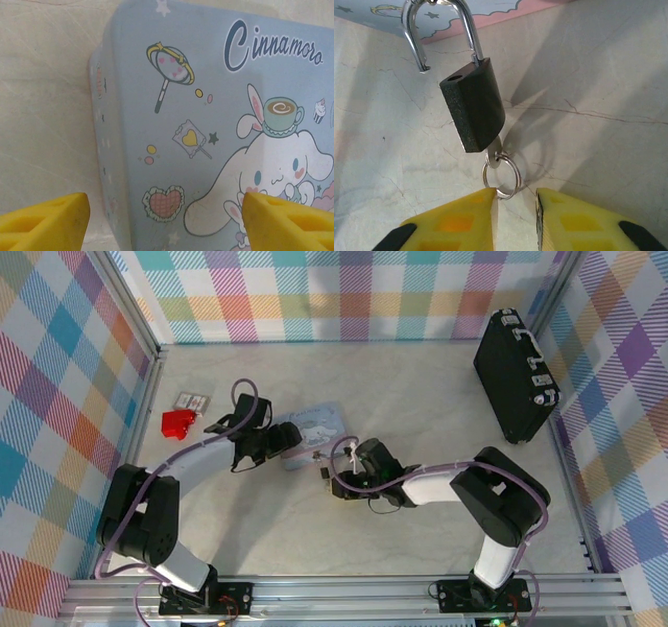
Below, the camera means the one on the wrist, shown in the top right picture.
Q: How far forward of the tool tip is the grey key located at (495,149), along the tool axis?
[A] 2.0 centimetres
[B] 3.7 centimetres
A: A
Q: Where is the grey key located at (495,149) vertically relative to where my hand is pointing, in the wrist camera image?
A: Up: 1.1 centimetres.
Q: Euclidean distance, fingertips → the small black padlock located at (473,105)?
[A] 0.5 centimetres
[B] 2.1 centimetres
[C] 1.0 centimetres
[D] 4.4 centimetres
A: D
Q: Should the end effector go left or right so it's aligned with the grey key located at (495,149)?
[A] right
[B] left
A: B
